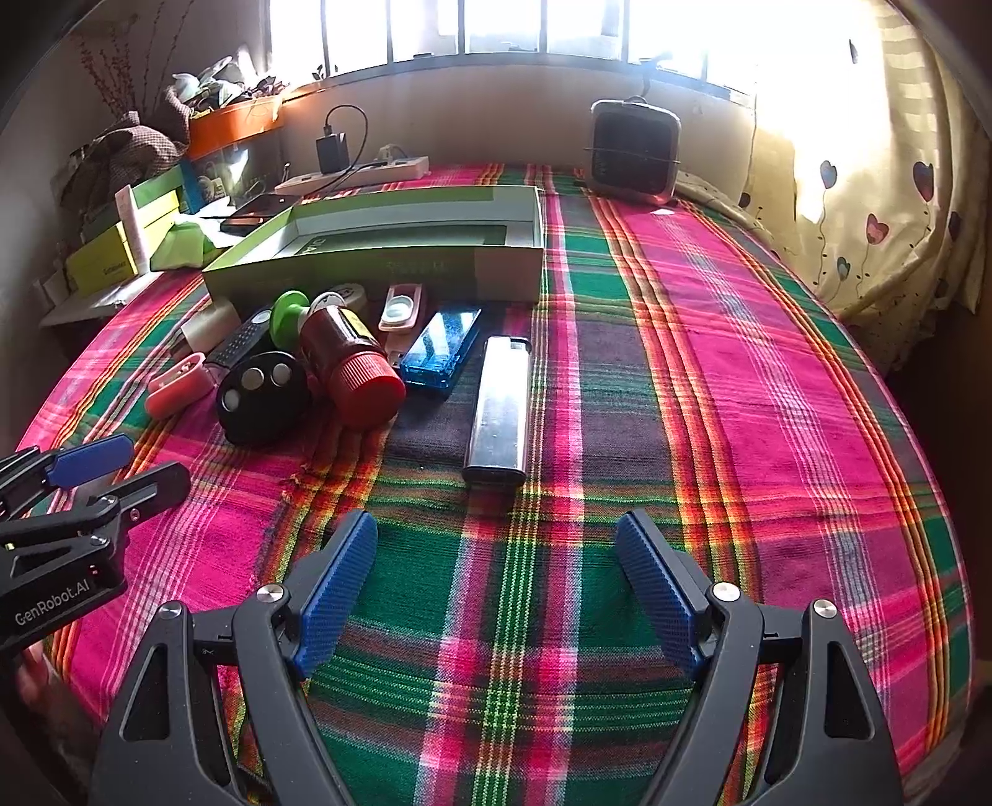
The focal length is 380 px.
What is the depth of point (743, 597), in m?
0.063
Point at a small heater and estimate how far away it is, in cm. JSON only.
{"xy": [632, 163], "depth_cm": 36.3}
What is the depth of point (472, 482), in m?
0.133
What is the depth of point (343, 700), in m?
0.081
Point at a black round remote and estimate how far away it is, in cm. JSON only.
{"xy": [263, 395], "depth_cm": 14.1}
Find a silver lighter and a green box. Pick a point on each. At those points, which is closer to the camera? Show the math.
Silver lighter: at (497, 443), depth ≈ 13.5 cm
Green box: at (456, 247), depth ≈ 19.3 cm
Comparison: 13.5 < 19.3
Closer: silver lighter
